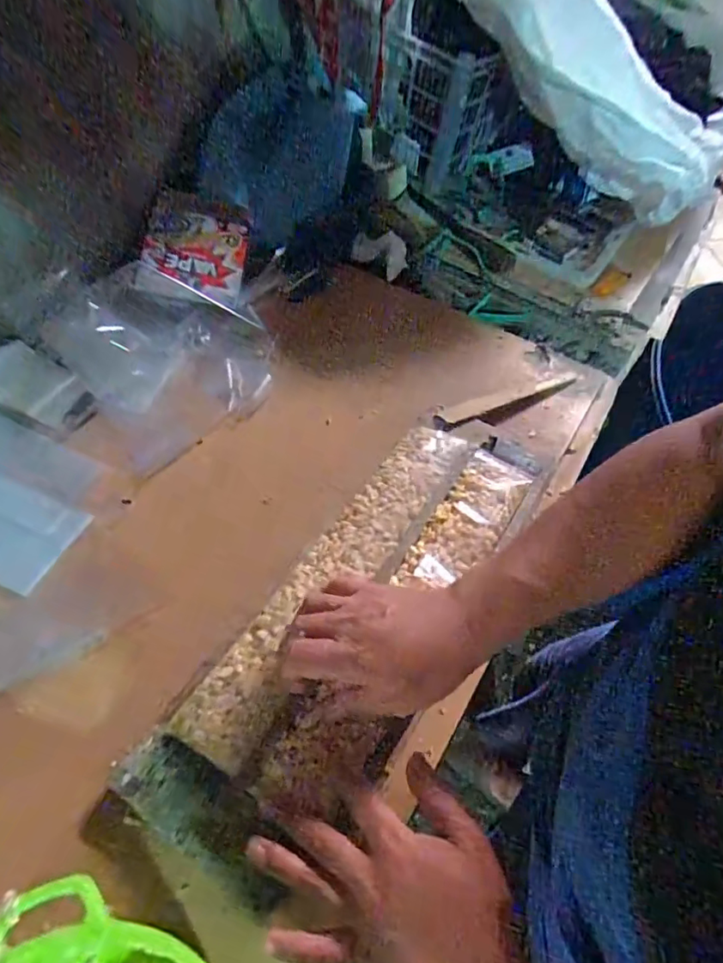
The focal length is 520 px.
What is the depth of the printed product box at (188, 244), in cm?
72.4
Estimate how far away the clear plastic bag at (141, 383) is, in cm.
66.4
